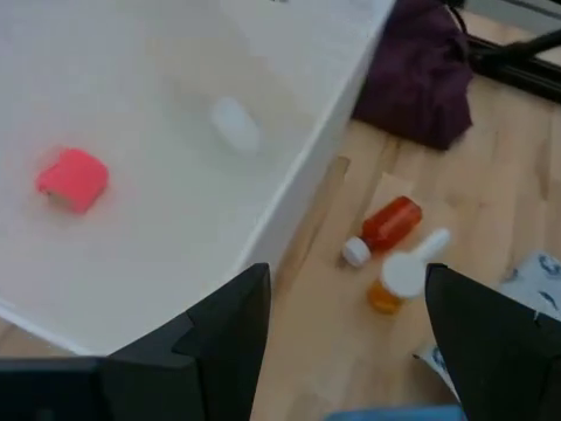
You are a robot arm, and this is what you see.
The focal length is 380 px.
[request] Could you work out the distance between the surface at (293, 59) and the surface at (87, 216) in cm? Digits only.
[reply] 29.3
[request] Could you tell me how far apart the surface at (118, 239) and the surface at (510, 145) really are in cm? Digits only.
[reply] 56.6
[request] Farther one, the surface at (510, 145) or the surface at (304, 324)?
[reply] surface at (510, 145)
